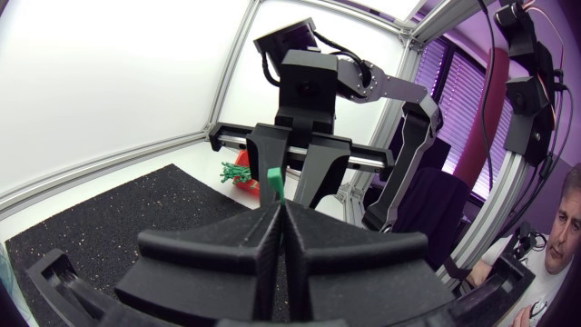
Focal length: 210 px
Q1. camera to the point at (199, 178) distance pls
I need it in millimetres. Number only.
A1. 614

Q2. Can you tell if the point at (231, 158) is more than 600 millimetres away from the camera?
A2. Yes.

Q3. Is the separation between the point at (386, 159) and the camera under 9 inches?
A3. Yes.

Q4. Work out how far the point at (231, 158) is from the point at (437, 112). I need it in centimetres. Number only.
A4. 75.6

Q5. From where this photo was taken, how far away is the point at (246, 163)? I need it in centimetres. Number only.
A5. 68.1

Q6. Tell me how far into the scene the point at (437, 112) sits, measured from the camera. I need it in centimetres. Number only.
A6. 38.8

